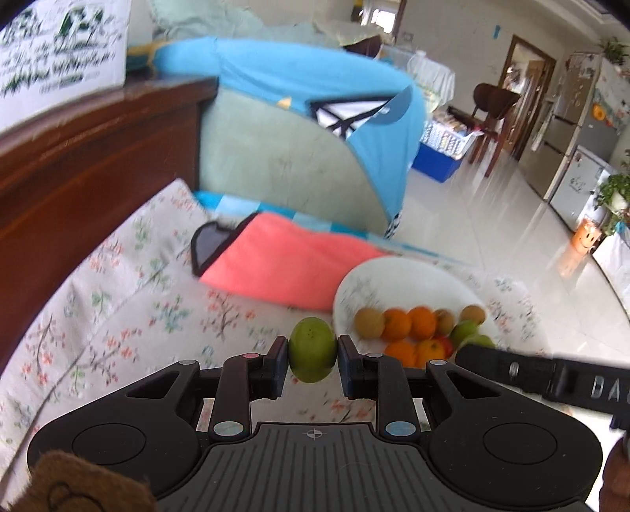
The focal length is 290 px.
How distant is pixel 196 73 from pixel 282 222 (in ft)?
0.895

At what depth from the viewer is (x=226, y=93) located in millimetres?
353

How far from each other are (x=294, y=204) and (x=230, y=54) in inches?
10.02

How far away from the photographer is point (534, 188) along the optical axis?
2.449m

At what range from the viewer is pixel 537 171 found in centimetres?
242.3

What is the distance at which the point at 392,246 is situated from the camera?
1.362 feet

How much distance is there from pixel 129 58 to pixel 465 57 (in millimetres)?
4666

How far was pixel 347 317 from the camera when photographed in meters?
0.268

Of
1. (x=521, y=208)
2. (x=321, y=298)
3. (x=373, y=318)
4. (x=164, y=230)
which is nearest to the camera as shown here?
(x=373, y=318)

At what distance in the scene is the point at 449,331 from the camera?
272mm

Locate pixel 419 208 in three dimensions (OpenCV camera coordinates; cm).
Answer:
(47.7, -29.4, 128.2)

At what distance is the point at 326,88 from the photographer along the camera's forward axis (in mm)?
321

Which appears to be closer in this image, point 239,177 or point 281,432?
point 281,432

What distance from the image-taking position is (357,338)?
0.256 metres

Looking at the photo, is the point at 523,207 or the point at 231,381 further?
the point at 523,207

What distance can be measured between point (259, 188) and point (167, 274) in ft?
0.688

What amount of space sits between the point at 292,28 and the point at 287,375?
1346 millimetres

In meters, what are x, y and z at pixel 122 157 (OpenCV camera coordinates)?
(-0.206, -0.122, 0.246)

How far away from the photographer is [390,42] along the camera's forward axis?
1.618 m

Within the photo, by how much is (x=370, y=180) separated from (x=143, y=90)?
30.9cm

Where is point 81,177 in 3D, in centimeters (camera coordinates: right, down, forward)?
(-21.8, -8.9, 19.8)

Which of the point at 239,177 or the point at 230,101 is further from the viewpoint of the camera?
the point at 239,177

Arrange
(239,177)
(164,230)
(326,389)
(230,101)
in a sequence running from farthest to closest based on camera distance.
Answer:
(239,177) > (230,101) > (164,230) > (326,389)
